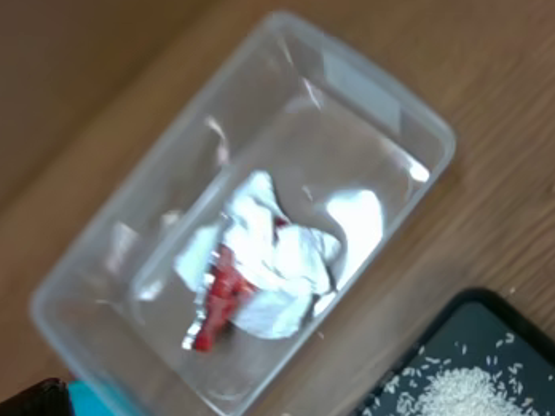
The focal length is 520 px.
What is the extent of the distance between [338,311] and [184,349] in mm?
148

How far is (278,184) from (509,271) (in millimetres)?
221

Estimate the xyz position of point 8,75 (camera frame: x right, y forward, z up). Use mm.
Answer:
(-221, 448, 110)

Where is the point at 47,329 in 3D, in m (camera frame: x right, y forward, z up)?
(-0.177, 0.411, -0.094)

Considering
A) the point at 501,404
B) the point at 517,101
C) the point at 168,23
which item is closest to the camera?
the point at 501,404

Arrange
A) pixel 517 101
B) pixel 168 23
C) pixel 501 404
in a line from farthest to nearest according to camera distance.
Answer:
1. pixel 168 23
2. pixel 517 101
3. pixel 501 404

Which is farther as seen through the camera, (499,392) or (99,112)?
(99,112)

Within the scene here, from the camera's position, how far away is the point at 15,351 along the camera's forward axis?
0.532m

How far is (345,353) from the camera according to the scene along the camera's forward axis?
17.63 inches

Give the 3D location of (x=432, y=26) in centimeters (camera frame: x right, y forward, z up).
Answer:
(14.8, 48.4, 17.3)

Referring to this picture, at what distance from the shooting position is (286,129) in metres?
0.500

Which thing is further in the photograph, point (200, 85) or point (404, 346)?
point (200, 85)

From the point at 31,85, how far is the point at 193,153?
0.156 m

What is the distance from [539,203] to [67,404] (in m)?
0.426

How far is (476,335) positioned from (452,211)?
0.356 feet

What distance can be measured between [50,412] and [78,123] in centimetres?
50.0

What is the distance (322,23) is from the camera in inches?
20.25

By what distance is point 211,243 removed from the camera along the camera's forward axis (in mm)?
477

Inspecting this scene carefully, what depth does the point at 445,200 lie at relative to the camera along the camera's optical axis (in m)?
0.450

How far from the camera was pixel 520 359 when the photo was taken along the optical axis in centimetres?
40.5

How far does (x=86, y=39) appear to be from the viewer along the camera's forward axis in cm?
47.5

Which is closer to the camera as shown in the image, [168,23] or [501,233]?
[501,233]

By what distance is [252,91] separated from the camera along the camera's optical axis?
0.455 meters
